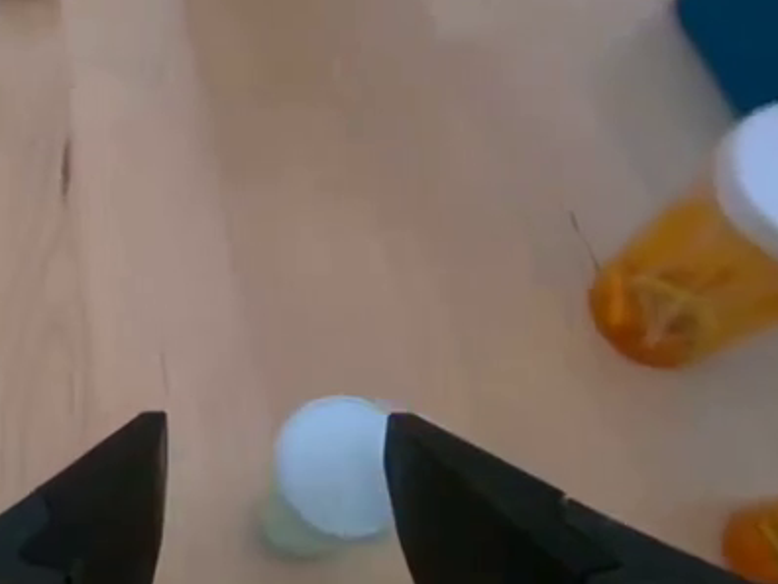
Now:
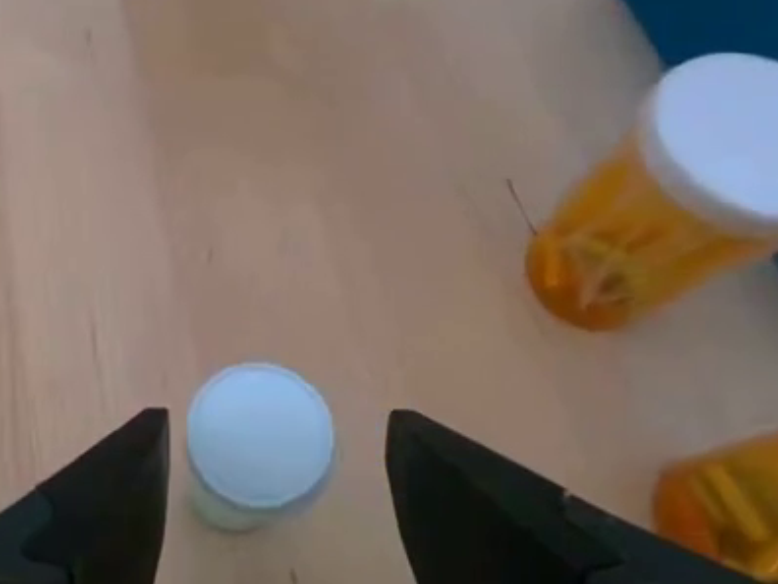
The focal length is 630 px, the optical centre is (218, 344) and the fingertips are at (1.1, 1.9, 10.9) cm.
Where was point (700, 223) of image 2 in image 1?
[777, 269]
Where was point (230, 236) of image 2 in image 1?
[294, 266]
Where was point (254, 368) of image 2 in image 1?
[337, 401]
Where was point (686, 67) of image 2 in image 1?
[766, 115]
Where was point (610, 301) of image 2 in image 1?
[677, 341]
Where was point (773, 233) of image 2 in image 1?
out of view
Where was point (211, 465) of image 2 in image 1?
[295, 492]
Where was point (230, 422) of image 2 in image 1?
[313, 450]
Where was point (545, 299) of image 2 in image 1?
[608, 336]
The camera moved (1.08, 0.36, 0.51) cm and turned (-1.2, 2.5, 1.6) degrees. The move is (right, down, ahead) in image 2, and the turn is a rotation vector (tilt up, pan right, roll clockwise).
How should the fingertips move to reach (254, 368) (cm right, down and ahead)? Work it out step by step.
Match in image 1: (337, 401)
Lens distortion: small
Without the rotation = (337, 401) rotated by (1.2, -2.5, -1.6) degrees = (310, 384)
Shift in x = 310 - 254 = 56 px
Pixels from centre = 310 - 218 = 92 px
Depth = (focal length * move right - pixels from centre * move ahead) / shift = (630 * 1.08 - 92 * 0.51) / 56 = (680.4 - 46.92) / 56 = 633.48 / 56 = 11.3 cm
Right of the camera = (x - centre x) * depth / focal length = (254 - 218) * 11.3 / 630 = 0.6 cm
Down from the camera = (y - centre y) * depth / focal length = (368 - 344) * 11.3 / 630 = 0.4 cm
From the fingertips = (right, down, depth) - fingertips = (0.6, 0.4, 11.3) - (1.1, 1.9, 10.9) = (-0.5, -1.5, 0.4) cm
Would the fingertips close on that exact spot? maybe
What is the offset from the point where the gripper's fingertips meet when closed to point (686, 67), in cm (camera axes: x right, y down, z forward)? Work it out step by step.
Match in image 1: (766, 115)
Lens distortion: small
Without the rotation = (766, 115) rotated by (1.2, -2.5, -1.6) degrees = (717, 94)
Shift in x = 717 - 686 = 31 px
Pixels from centre = 717 - 218 = 499 px
Depth = (focal length * move right - pixels from centre * move ahead) / shift = (630 * 1.08 - 499 * 0.51) / 31 = (680.4 - 254.49) / 31 = 425.91 / 31 = 13.7 cm
Right of the camera = (x - centre x) * depth / focal length = (686 - 218) * 13.7 / 630 = 10.2 cm
Down from the camera = (y - centre y) * depth / focal length = (67 - 344) * 13.7 / 630 = -6.0 cm
From the fingertips = (right, down, depth) - fingertips = (10.2, -6.0, 13.7) - (1.1, 1.9, 10.9) = (9.1, -7.9, 2.8) cm
Would the fingertips close on that exact spot? no
